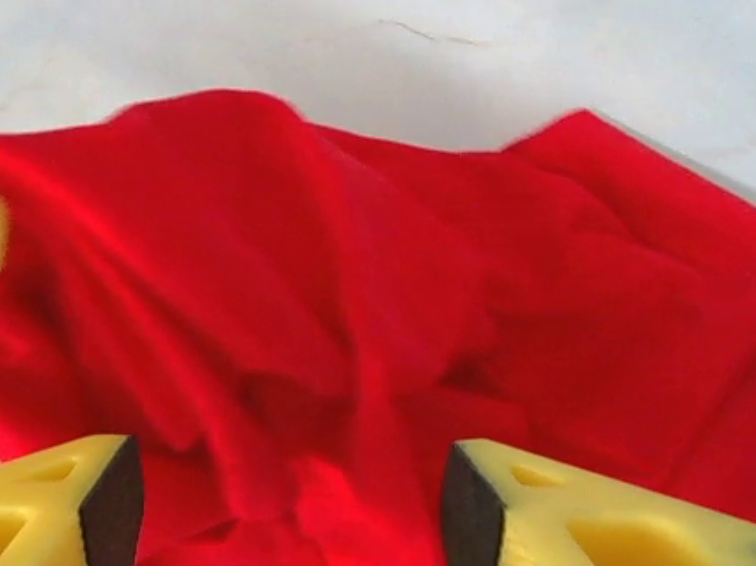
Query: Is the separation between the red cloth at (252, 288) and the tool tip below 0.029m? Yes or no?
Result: No.
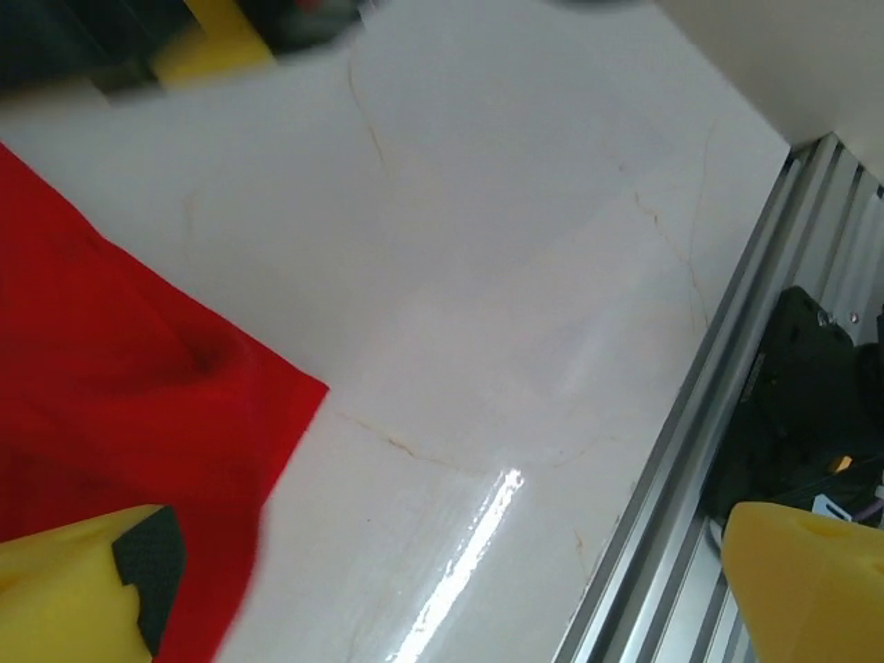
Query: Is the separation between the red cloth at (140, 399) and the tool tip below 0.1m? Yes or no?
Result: No.
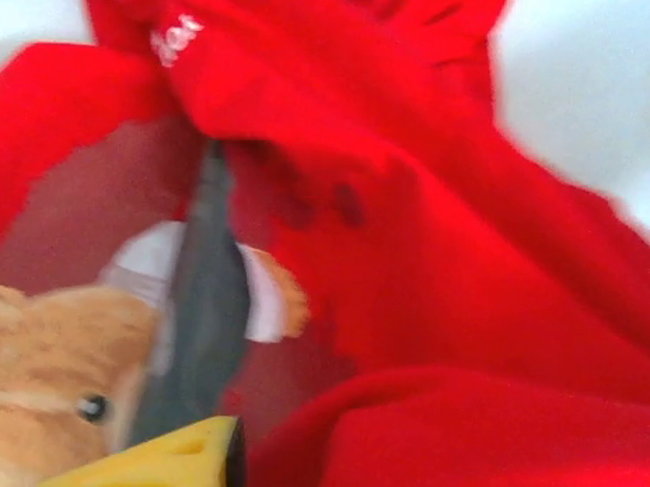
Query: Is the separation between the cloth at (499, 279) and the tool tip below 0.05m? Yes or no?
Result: No.
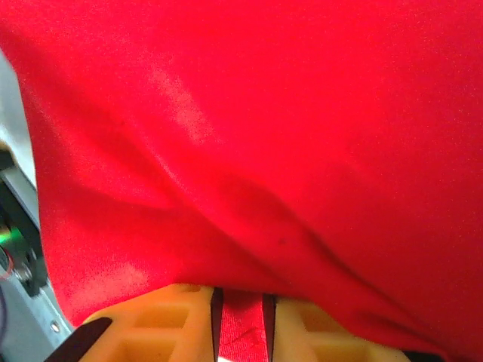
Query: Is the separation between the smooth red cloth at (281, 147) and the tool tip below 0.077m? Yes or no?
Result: Yes.
